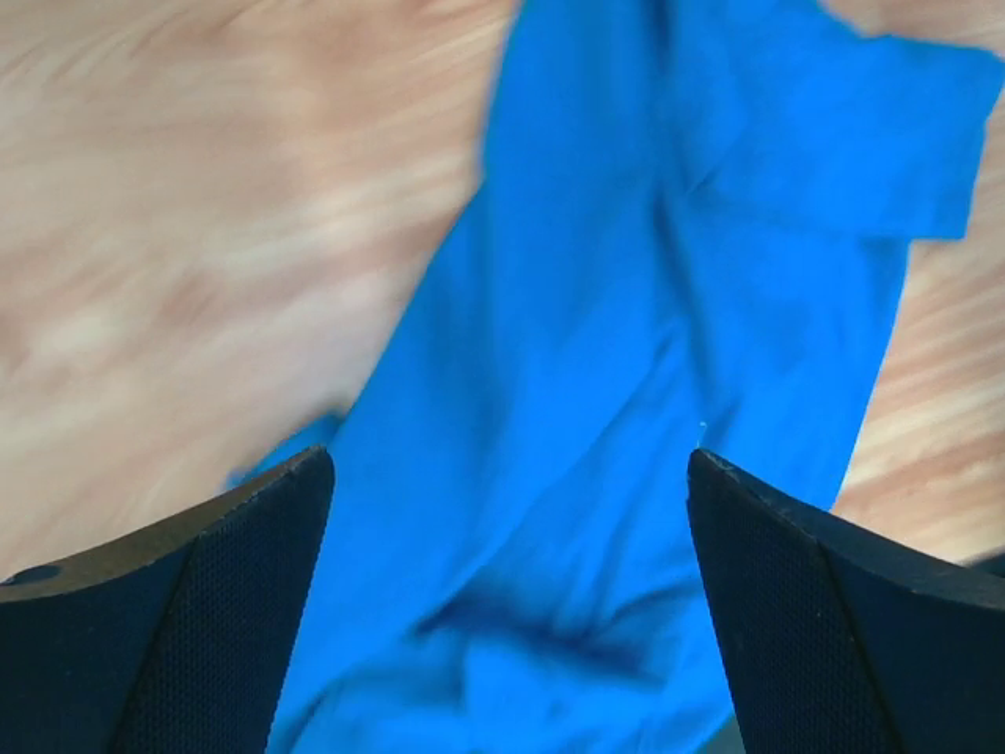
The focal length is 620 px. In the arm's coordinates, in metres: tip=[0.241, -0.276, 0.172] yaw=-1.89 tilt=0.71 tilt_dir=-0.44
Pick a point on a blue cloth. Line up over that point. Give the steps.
Blue cloth: pixel (665, 278)
Where the gripper would land: (479, 376)
Offset right in the image ≈ 0.088 m
Offset up in the image ≈ 0.046 m
Image right, in the arm's axes = (cos(yaw), sin(yaw)) = (cos(-1.89), sin(-1.89)) = (-0.314, -0.949)
Image up, in the arm's axes = (-sin(yaw), cos(yaw)) = (0.949, -0.314)
Move = offset right * image right + offset up * image up = 0.088 * (-0.314, -0.949) + 0.046 * (0.949, -0.314) = (0.016, -0.098) m
Target = tip + move = (0.241, -0.276) + (0.016, -0.098) = (0.257, -0.374) m
Length of the move = sqrt(0.016^2 + (-0.098)^2) = 0.099 m
Already lined up (within 0.02 m)? 0.099 >= 0.02, so no
